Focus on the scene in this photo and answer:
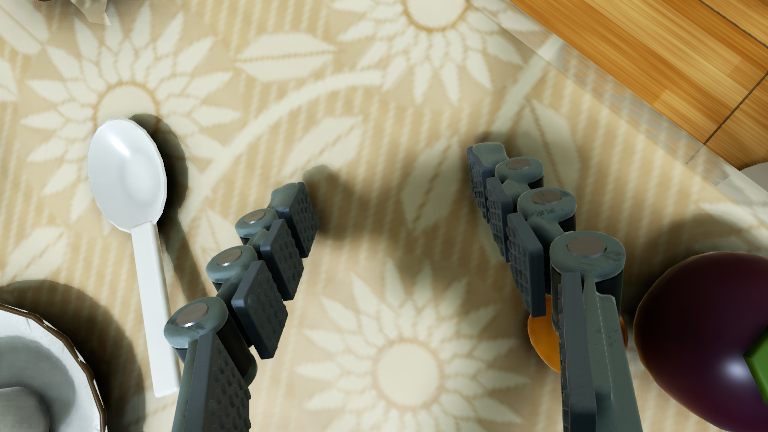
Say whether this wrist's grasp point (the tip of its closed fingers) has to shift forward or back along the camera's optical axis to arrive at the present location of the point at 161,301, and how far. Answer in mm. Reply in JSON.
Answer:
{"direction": "forward", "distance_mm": 20}

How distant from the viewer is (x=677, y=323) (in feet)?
0.420

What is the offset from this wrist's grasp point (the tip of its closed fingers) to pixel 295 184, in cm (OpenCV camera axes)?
(-3.7, -1.0, 1.0)

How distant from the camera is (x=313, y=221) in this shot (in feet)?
0.547

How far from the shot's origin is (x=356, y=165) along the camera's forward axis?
7.19 inches

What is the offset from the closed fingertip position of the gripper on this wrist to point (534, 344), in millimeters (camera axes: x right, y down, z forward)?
(55, 52, 3)

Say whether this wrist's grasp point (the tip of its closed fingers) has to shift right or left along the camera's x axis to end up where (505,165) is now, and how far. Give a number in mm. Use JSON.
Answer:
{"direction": "right", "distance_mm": 38}

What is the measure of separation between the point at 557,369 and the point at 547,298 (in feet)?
0.084

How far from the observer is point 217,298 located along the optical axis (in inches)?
4.04

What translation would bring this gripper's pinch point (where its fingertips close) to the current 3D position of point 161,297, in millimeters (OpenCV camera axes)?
(-97, 38, 21)

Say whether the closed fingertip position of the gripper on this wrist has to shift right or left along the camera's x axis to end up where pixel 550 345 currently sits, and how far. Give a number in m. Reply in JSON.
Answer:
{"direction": "right", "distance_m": 0.058}

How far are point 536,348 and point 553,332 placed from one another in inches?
0.48

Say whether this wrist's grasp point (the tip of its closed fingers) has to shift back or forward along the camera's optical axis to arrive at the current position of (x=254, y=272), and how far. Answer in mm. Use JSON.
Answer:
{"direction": "back", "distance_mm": 39}

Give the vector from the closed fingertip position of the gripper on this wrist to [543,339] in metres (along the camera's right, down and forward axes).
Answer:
(0.056, 0.048, -0.003)

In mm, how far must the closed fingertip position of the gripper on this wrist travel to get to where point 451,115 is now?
58

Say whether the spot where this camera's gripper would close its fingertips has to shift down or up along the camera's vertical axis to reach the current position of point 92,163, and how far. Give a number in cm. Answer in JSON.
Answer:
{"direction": "up", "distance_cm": 2.1}

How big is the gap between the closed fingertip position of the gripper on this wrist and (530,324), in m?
0.071

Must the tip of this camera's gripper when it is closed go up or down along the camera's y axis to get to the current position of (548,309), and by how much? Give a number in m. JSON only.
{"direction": "down", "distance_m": 0.038}

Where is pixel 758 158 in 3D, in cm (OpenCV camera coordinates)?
(77.6, -11.9, 83.0)

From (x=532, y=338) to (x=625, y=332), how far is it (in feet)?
0.103
